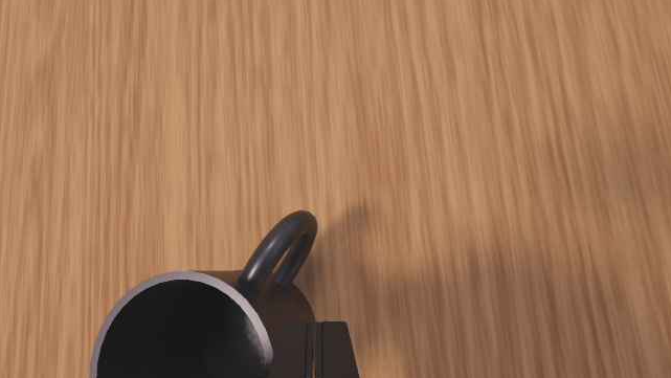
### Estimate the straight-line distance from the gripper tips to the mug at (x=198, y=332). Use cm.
About 10 cm.

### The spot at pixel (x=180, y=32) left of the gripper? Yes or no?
yes

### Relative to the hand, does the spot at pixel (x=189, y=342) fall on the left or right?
Pretty sure it's left.

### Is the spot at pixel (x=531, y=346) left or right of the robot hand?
Right, I think.

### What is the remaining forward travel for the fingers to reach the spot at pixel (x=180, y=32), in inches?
Close to 7 in.

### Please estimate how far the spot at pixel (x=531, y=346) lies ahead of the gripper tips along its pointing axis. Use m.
That'd be 0.04 m.

